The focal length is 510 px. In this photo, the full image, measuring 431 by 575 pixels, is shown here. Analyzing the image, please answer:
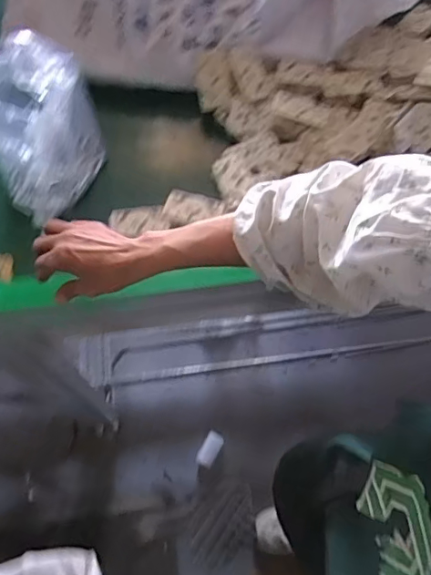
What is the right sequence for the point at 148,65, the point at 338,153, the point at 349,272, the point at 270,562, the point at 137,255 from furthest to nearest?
1. the point at 270,562
2. the point at 148,65
3. the point at 338,153
4. the point at 137,255
5. the point at 349,272

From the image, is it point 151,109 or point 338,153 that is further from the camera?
point 151,109

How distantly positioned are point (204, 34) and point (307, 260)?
0.508 metres

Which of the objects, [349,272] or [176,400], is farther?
[176,400]

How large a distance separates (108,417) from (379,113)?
0.970 m

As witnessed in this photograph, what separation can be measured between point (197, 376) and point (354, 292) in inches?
37.58

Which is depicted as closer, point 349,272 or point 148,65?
point 349,272

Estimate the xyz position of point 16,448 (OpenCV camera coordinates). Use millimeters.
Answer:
(-520, 422, 1340)

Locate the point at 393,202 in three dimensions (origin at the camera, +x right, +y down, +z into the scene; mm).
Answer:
(123, -58, 351)

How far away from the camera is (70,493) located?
127.5 centimetres

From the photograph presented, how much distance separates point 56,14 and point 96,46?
0.433ft

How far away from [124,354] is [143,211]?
732 mm

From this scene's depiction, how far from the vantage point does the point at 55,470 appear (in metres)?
1.340

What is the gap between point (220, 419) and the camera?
137.4 cm

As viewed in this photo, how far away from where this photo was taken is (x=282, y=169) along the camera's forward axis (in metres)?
0.718

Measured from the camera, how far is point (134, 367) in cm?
133.5

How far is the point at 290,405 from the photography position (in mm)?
1376

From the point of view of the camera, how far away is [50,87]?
1.712 feet

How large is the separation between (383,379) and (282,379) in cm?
26.6

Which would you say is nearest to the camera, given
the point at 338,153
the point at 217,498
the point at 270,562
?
the point at 338,153

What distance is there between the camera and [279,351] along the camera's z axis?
4.605 feet

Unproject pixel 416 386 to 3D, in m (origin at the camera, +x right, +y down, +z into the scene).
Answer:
(0.530, 0.262, 1.333)

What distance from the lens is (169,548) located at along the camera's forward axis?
4.282 ft
